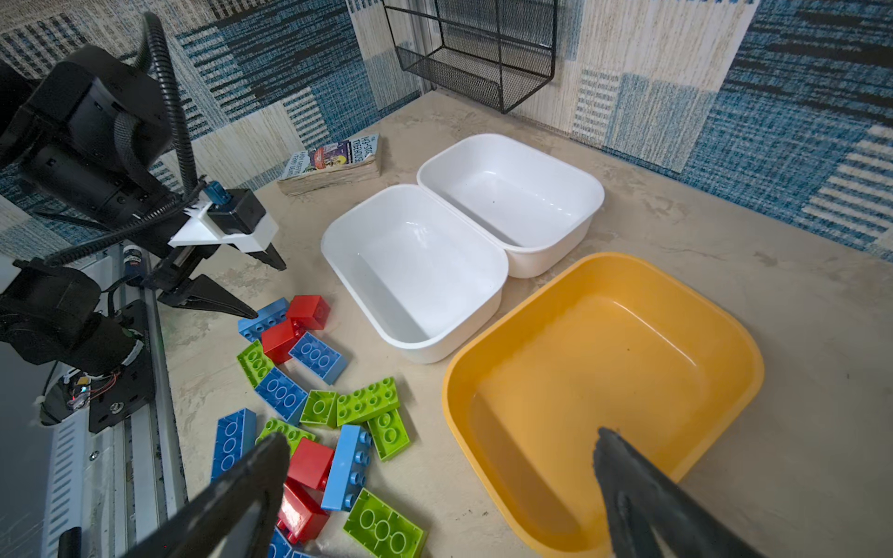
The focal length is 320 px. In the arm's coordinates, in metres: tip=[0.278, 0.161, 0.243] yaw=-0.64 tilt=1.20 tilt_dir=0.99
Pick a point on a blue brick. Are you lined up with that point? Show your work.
Blue brick: pixel (345, 483)
Spot straight below the gripper: (480, 529)
Gap right in the image ~ -0.113 m
Gap up in the image ~ 0.030 m
Image right, in the arm's axes = (cos(yaw), sin(yaw)) = (cos(-0.64), sin(-0.64)) = (0.802, -0.597)
Image up, in the arm's axes = (-sin(yaw), cos(yaw)) = (0.597, 0.802)
Move = gap right * image right + gap up * image up = -0.113 * (0.802, -0.597) + 0.030 * (0.597, 0.802) = (-0.073, 0.092) m
New position = tip + move = (0.278, 0.161) + (-0.073, 0.092) = (0.205, 0.253) m
Distance to move = sqrt((-0.073)**2 + 0.092**2) = 0.117 m
Lined up (within 0.02 m)? 0.117 >= 0.02, so no
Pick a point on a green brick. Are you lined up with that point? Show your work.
Green brick: pixel (389, 535)
Spot straight below the gripper: (480, 529)
Gap right in the image ~ -0.073 m
Gap up in the image ~ -0.004 m
Image right, in the arm's axes = (cos(yaw), sin(yaw)) = (cos(-0.64), sin(-0.64)) = (0.802, -0.597)
Image up, in the arm's axes = (-sin(yaw), cos(yaw)) = (0.597, 0.802)
Move = gap right * image right + gap up * image up = -0.073 * (0.802, -0.597) + (-0.004) * (0.597, 0.802) = (-0.061, 0.040) m
New position = tip + move = (0.278, 0.161) + (-0.061, 0.040) = (0.217, 0.201) m
Distance to move = sqrt((-0.061)**2 + 0.040**2) = 0.073 m
Lined up (within 0.02 m)? 0.073 >= 0.02, so no
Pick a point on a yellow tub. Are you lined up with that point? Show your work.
Yellow tub: pixel (615, 351)
Spot straight below the gripper: (480, 529)
Gap right in the image ~ 0.153 m
Gap up in the image ~ 0.135 m
Image right, in the arm's axes = (cos(yaw), sin(yaw)) = (cos(-0.64), sin(-0.64)) = (0.802, -0.597)
Image up, in the arm's axes = (-sin(yaw), cos(yaw)) = (0.597, 0.802)
Move = gap right * image right + gap up * image up = 0.153 * (0.802, -0.597) + 0.135 * (0.597, 0.802) = (0.203, 0.017) m
New position = tip + move = (0.278, 0.161) + (0.203, 0.017) = (0.481, 0.178) m
Distance to move = sqrt(0.203**2 + 0.017**2) = 0.204 m
Lined up (within 0.02 m)? 0.204 >= 0.02, so no
